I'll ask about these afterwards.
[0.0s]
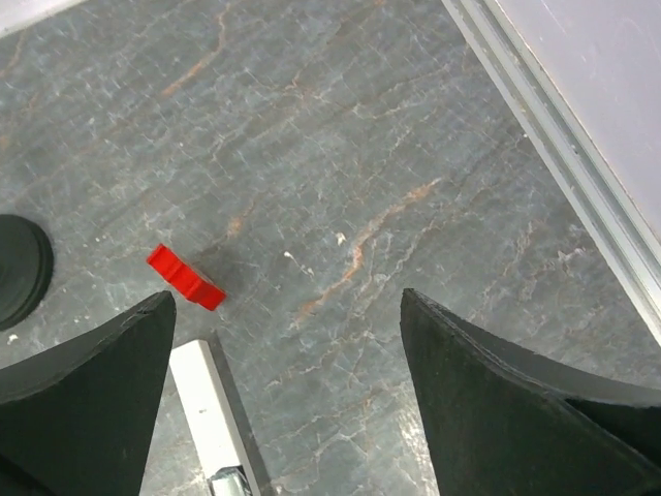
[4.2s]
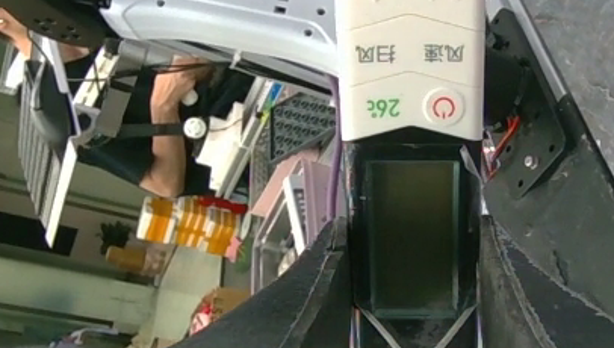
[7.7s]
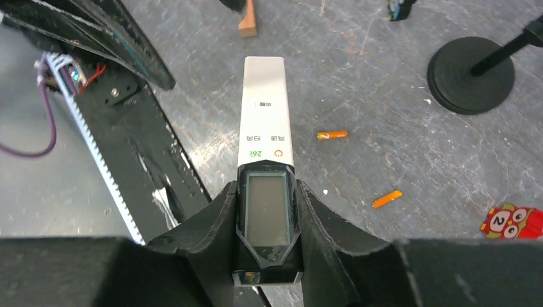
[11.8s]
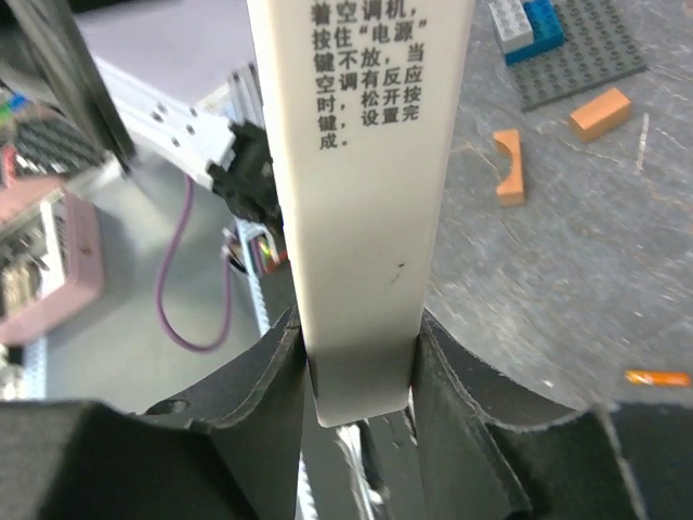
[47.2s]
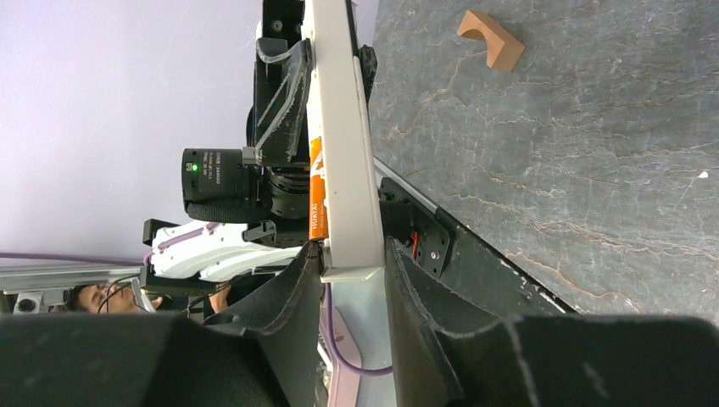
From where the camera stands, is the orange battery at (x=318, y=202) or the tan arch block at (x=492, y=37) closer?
The orange battery
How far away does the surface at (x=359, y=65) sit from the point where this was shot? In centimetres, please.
16.8 cm
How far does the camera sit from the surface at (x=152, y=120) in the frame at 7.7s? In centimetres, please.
43.3 cm
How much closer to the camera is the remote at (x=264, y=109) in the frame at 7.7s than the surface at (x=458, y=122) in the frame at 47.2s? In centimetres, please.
25.9 cm
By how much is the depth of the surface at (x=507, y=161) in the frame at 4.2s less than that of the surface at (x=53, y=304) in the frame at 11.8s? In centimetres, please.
13.5 cm
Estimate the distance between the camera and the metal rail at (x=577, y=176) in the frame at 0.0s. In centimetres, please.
39.1 cm
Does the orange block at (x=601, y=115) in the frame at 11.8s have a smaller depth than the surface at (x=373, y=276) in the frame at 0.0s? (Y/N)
N
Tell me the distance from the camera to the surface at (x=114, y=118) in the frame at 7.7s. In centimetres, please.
43.5 cm
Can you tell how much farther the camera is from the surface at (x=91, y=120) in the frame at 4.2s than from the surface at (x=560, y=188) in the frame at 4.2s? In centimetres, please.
33.7 cm
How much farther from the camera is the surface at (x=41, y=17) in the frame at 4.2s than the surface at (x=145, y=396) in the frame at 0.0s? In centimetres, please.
37.9 cm
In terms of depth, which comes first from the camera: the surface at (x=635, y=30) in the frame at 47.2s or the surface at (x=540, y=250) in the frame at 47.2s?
The surface at (x=635, y=30) in the frame at 47.2s
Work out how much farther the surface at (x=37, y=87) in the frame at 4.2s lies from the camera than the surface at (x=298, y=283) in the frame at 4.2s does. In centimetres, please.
67.5 cm
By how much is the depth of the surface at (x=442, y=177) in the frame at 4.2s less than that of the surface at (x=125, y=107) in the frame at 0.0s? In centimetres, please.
31.2 cm
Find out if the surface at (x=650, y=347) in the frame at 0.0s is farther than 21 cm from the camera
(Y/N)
Y
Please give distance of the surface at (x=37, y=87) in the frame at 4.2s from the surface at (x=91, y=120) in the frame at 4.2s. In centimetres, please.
6.5 cm
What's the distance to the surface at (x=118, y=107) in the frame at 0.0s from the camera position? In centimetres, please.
44.5 cm
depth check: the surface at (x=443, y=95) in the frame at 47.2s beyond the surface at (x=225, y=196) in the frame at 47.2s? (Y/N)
Y
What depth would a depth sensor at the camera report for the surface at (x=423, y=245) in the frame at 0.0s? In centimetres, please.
38.4 cm
